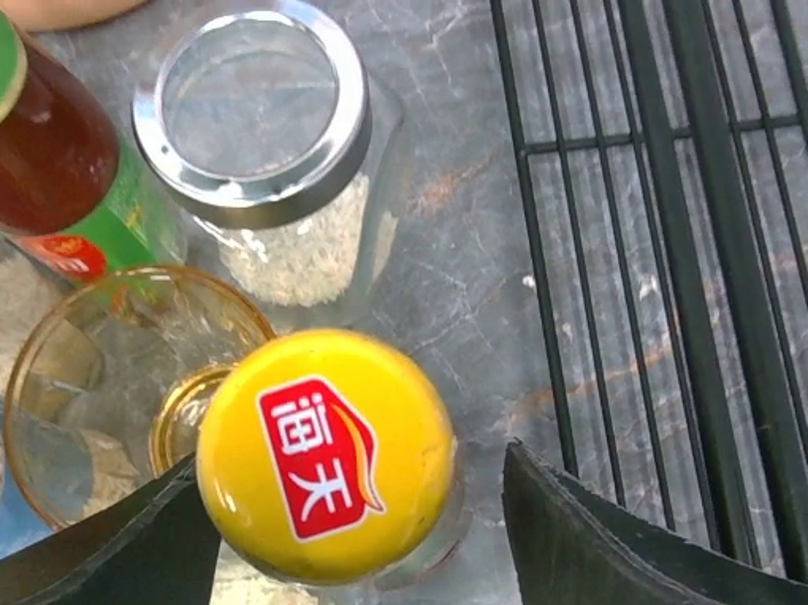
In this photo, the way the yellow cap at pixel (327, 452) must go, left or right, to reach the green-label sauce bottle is left.
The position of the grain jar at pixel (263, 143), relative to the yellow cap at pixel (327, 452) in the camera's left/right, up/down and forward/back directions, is 2.4 cm to the left, 7.6 cm up and 10.8 cm forward.
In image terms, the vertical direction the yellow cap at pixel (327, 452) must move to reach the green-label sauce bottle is up.
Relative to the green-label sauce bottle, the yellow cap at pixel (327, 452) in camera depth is closer.
